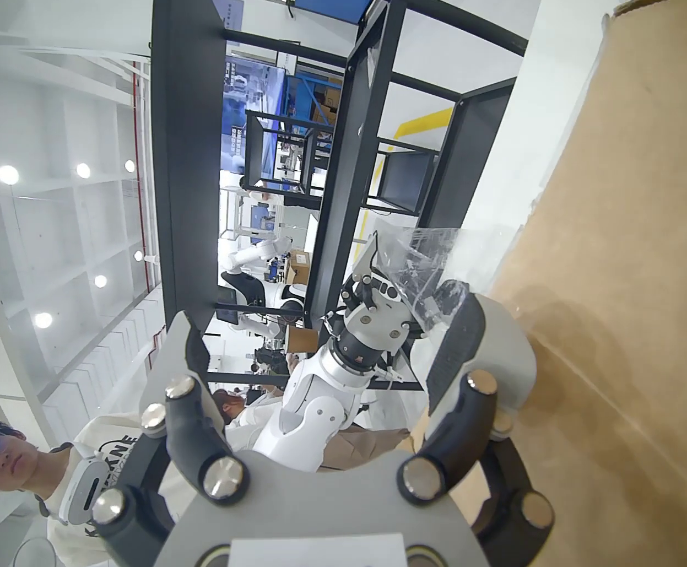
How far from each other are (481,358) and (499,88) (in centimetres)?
75.0

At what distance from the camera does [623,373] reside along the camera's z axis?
0.08 meters

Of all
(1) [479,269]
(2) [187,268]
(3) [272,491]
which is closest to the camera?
(3) [272,491]

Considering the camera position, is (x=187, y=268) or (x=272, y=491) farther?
(x=187, y=268)

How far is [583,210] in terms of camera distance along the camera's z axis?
0.308 feet

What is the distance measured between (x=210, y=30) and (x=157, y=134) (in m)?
0.29

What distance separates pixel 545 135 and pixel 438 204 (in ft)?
1.53

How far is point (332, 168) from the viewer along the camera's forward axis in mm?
697

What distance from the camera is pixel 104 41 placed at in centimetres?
230.1

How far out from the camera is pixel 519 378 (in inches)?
2.98

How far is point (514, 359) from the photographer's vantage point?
77mm

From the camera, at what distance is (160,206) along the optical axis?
0.43 m

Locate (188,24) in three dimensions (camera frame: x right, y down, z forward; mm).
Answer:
(-257, -429, 394)

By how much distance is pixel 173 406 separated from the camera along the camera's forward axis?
0.232 feet

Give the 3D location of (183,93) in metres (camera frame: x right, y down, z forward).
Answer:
(-0.276, -0.325, 0.427)

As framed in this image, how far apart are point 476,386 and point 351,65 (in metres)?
0.76

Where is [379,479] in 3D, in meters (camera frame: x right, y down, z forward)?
(0.008, 0.047, 0.062)

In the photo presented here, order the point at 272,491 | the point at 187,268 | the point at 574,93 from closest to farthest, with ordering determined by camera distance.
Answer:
the point at 272,491
the point at 574,93
the point at 187,268

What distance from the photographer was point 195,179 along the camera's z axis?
531 millimetres

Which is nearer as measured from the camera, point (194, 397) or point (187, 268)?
point (194, 397)

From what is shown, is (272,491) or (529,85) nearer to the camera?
(272,491)

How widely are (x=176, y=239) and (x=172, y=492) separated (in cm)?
58.6

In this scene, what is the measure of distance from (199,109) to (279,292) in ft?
3.22
